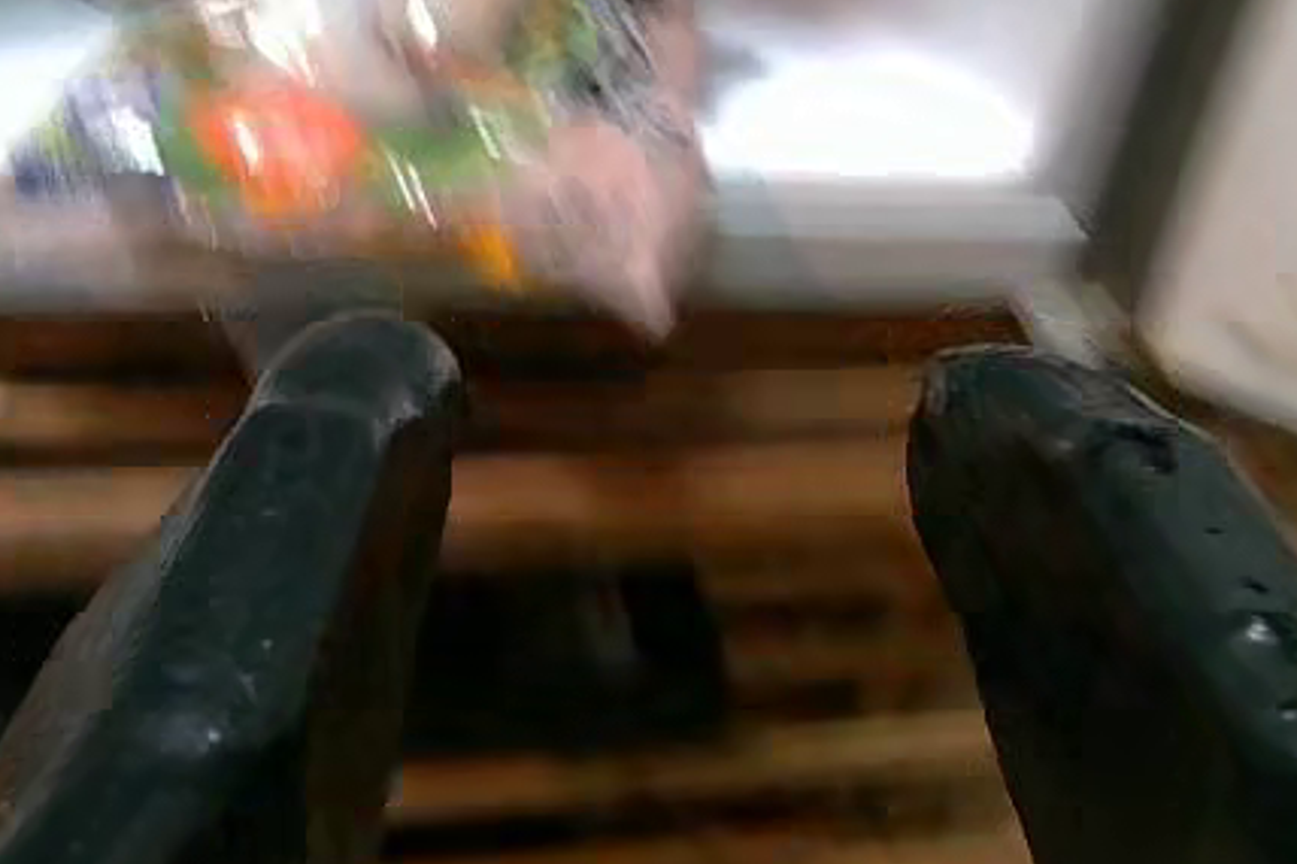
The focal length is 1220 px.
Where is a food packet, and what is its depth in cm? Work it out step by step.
Pixel: (425, 74)
Edges: (124, 21), (692, 114)
Span in pixels = √((692 − 124)² + (114 − 21)²) = 576 px
Real span ≈ 11.4 cm
Depth = focal length × real span ÷ span in pixels = 1220 × 11.4 ÷ 576 = 24.1 cm
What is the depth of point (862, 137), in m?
0.309
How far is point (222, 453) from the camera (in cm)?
7.2
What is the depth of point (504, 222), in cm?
20.7
